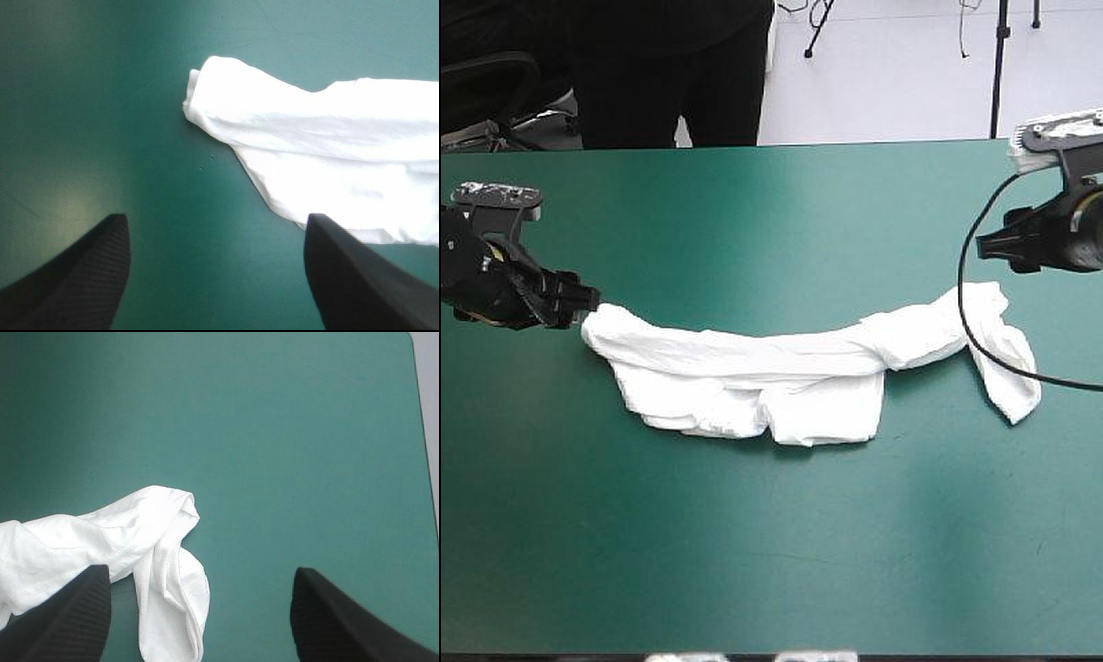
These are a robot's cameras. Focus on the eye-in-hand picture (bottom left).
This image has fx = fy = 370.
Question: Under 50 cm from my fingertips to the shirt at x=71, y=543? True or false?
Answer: true

